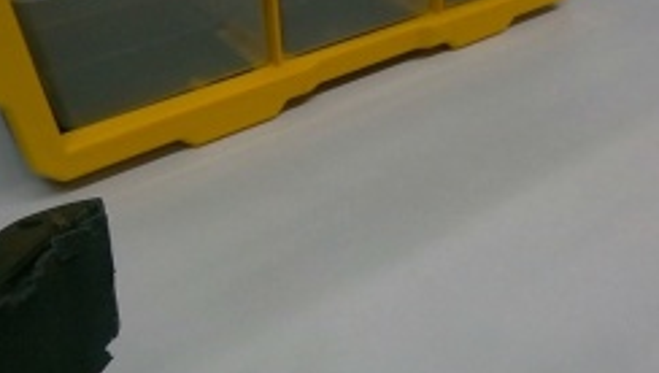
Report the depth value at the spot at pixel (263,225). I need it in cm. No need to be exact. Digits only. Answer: 27
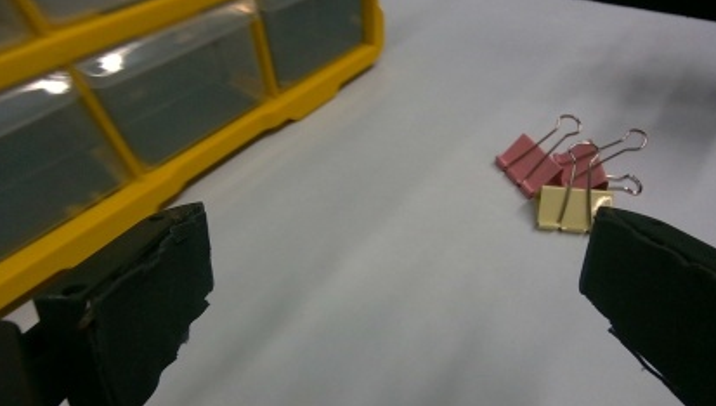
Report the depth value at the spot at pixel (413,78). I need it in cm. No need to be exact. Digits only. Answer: 37
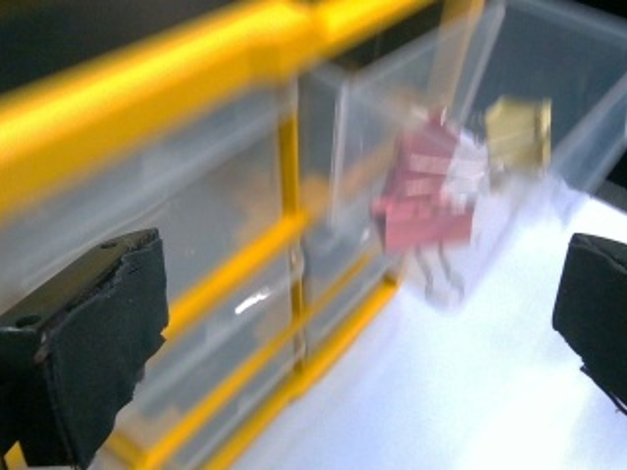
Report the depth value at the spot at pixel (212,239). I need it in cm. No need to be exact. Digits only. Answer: 17
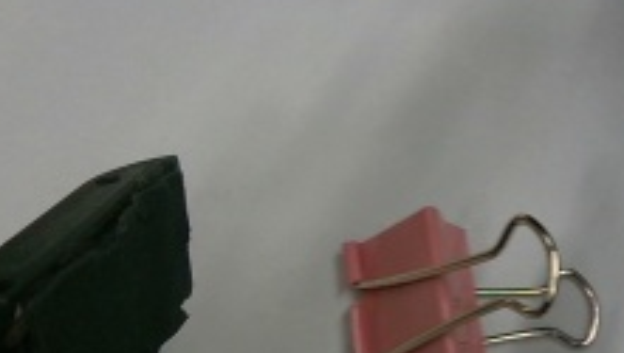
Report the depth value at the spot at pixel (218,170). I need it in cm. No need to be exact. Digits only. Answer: 17
